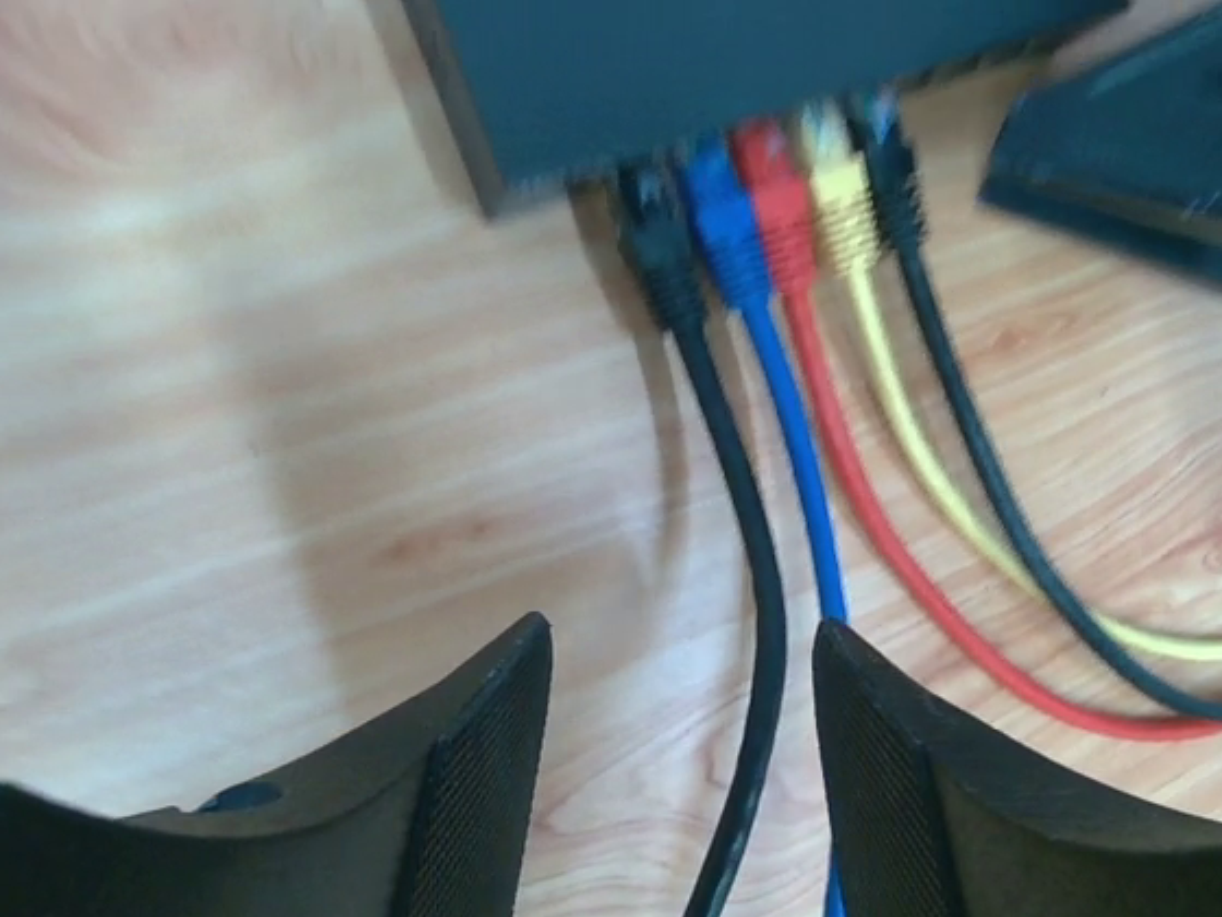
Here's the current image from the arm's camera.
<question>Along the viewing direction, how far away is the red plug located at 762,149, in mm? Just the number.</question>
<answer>174</answer>
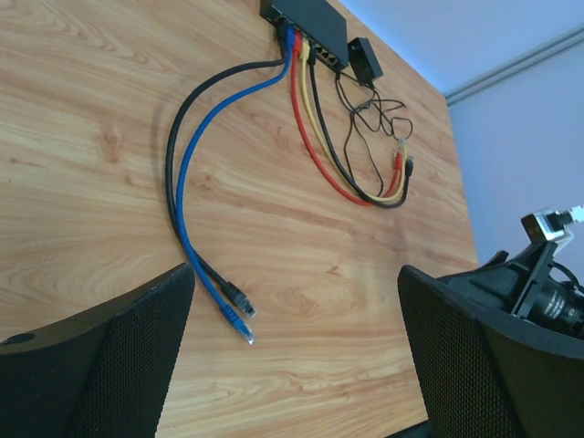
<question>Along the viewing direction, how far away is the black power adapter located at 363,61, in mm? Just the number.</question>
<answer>595</answer>
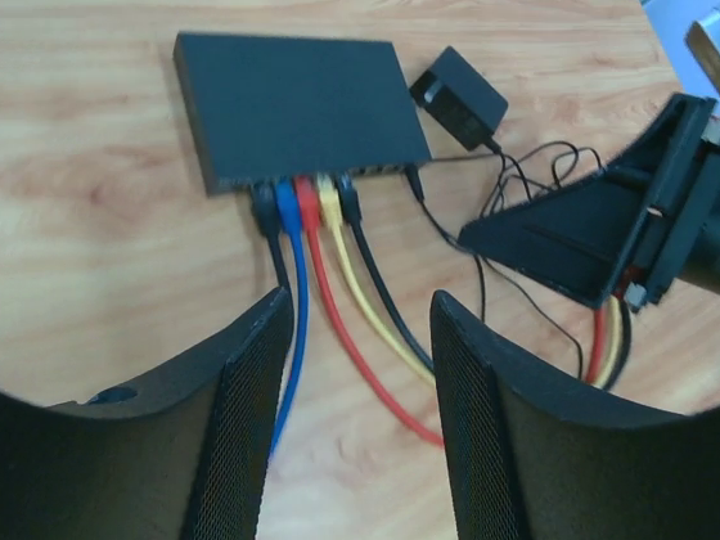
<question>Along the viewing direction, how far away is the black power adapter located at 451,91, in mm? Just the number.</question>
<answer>383</answer>
